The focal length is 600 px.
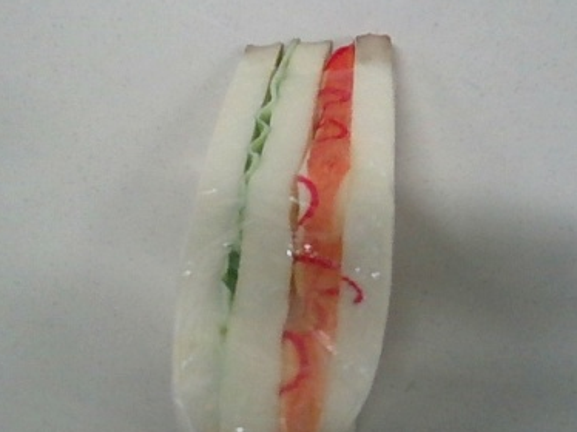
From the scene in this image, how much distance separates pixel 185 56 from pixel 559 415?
17.8 cm

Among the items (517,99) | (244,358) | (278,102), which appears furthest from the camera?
(517,99)

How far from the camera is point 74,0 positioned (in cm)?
19.9

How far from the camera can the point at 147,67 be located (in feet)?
0.66

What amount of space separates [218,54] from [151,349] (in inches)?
4.26

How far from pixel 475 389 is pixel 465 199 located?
69 mm

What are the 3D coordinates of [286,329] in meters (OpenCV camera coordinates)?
(0.000, 0.024, 0.127)

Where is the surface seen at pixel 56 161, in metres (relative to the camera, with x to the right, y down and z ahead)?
(-0.080, -0.019, 0.212)

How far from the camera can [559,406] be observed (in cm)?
20.4

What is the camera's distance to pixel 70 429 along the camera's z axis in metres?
0.23

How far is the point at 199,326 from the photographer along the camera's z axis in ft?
0.43

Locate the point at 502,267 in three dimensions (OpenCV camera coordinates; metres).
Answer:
(0.072, 0.017, 0.197)

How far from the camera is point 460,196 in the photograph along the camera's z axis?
0.638 ft

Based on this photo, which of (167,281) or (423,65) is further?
(167,281)

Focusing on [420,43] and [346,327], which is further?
[420,43]

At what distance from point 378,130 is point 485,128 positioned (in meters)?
0.05

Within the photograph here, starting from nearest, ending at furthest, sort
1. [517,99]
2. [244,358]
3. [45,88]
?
[244,358] < [517,99] < [45,88]

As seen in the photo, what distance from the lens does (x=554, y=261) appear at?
194mm

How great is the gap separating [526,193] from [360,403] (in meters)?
0.10

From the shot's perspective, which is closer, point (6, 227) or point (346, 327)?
point (346, 327)

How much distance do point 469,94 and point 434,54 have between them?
0.02 meters

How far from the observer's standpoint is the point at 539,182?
0.19 meters

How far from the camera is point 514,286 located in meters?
0.20
